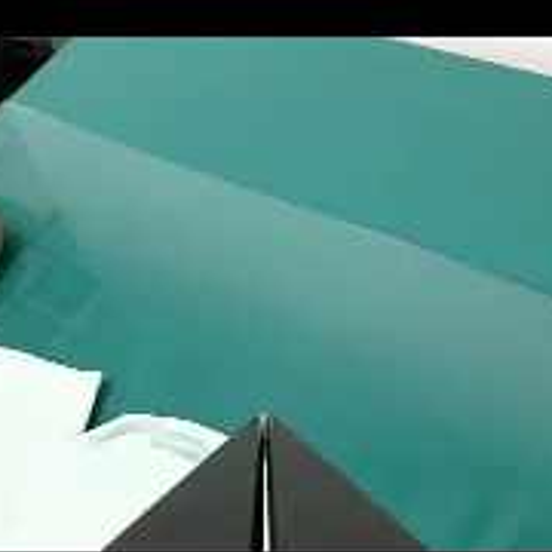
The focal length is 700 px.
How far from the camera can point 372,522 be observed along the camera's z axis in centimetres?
11.2

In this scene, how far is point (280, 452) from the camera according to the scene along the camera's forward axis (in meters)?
0.142

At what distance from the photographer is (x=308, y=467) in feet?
0.440

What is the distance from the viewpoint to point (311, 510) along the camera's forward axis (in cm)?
11.6
